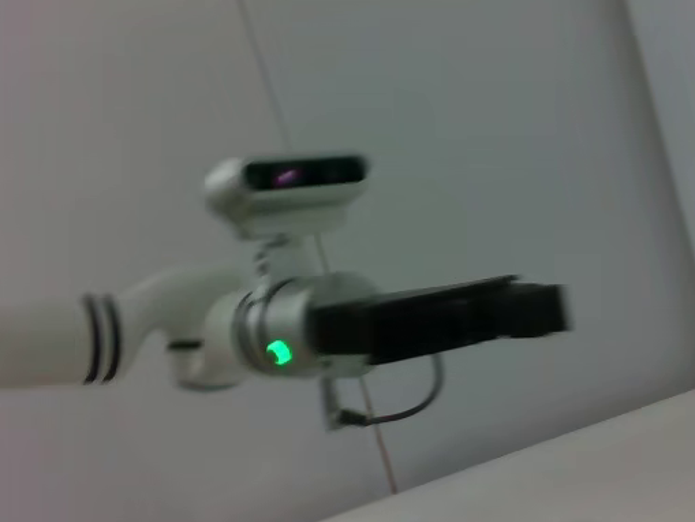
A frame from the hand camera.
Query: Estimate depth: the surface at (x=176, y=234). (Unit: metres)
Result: 0.824 metres
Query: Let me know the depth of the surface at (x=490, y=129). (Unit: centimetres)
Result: 86.3 centimetres
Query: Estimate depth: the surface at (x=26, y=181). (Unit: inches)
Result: 31.6 inches
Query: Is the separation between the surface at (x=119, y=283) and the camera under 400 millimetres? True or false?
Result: False
